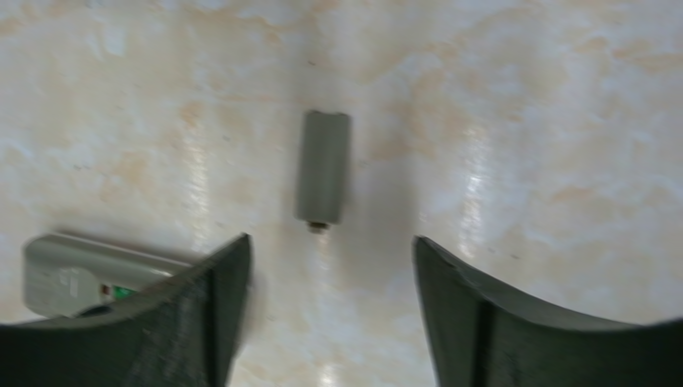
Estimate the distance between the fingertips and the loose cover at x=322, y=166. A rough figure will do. 0.05 m, roughly.
